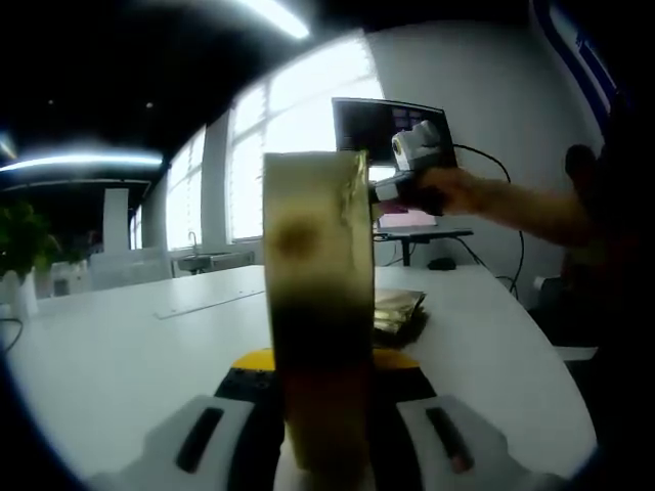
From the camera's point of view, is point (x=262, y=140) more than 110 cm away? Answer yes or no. Yes
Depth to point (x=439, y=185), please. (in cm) From where the picture was taken, point (x=439, y=185) is about 29.6 cm away.
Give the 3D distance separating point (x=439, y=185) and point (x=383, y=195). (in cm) A string stretched from point (x=439, y=185) to point (x=383, y=195) would measure 9.3 cm.
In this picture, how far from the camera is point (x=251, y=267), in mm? Point (x=251, y=267) sits 1099 mm from the camera.
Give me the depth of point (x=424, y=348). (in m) From the lens, point (x=424, y=348) is about 0.215 m away.
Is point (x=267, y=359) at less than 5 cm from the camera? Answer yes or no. No
